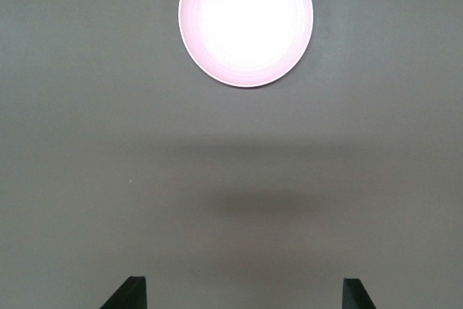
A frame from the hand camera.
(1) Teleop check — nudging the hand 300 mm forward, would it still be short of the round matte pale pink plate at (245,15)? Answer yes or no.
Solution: Yes
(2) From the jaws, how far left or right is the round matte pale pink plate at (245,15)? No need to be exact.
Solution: Close to 0.02 m left.
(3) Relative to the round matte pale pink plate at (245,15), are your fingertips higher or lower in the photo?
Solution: The fingertips are lower in the photo.
